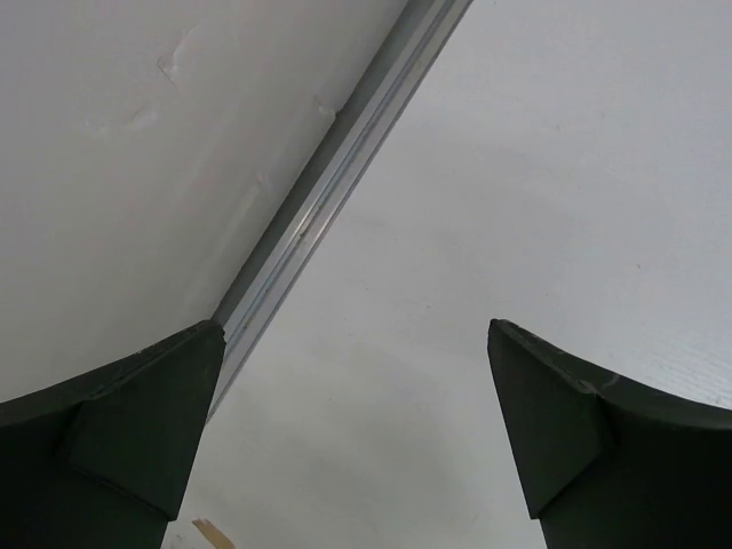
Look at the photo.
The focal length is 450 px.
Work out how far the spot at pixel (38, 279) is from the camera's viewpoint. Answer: 24.7 cm
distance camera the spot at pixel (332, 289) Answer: 28.6 cm
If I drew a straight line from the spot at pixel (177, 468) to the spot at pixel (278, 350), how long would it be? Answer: 16.6 cm
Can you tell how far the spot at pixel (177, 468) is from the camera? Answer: 11.8 cm
